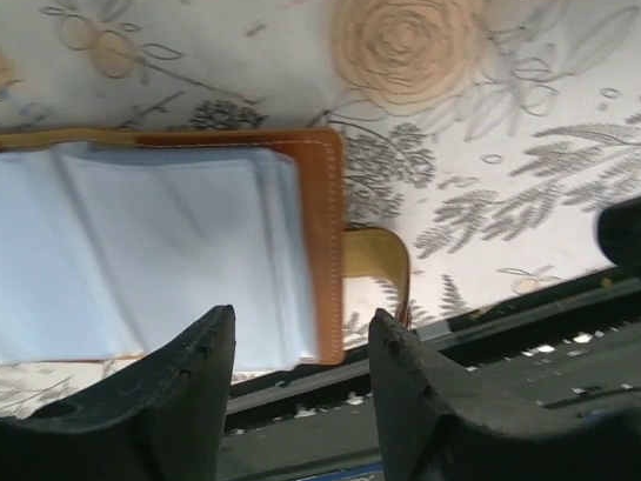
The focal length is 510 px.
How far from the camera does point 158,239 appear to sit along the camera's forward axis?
0.158 meters

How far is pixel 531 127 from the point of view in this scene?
147 millimetres

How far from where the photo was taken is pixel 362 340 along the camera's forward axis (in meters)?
0.208

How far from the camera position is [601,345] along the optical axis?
0.207 meters

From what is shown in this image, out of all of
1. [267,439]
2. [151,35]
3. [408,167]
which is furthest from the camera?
[267,439]

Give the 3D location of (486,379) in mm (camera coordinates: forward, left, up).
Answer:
(223, -73, -61)

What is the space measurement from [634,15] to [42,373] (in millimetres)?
254

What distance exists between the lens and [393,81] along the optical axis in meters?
0.139

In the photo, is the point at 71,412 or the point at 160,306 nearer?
the point at 71,412

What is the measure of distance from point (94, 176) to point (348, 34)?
0.265ft

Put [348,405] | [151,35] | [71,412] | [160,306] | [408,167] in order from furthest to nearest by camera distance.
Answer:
[348,405] → [160,306] → [408,167] → [151,35] → [71,412]

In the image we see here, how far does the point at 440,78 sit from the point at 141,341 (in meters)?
0.141

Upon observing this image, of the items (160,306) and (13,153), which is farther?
(160,306)

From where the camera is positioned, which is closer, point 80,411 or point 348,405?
point 80,411

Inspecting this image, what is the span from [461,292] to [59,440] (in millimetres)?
164

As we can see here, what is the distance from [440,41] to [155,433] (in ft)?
0.371

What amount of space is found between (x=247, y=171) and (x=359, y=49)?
0.044 m

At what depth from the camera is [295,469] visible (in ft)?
0.904

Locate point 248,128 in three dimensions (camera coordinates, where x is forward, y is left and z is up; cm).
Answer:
(14.7, 2.1, 3.2)

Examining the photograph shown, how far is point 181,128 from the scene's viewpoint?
0.147 metres

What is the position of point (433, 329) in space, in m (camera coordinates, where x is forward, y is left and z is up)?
(0.207, -0.046, -0.037)

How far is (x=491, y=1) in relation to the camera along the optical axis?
0.126 meters

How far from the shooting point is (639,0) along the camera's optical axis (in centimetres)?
12.6
